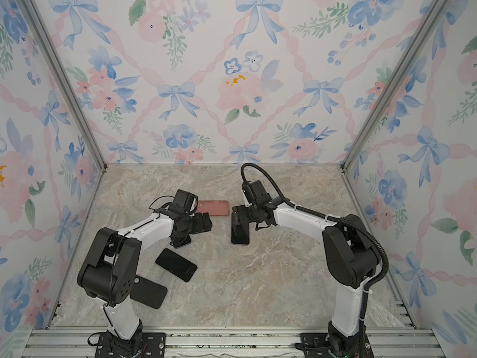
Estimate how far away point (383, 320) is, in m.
0.81
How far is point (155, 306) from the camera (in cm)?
83.3
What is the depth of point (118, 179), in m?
1.19
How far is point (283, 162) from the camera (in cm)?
126.4
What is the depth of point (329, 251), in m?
0.54
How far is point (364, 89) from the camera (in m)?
0.97
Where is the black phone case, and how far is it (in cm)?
(152, 294), 86.1 cm
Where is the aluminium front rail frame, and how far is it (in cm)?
(247, 350), 75.9 cm
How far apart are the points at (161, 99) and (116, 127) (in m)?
0.25
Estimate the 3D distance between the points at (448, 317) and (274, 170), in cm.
77.5
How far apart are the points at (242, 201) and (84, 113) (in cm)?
75.0
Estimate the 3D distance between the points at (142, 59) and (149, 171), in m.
0.49
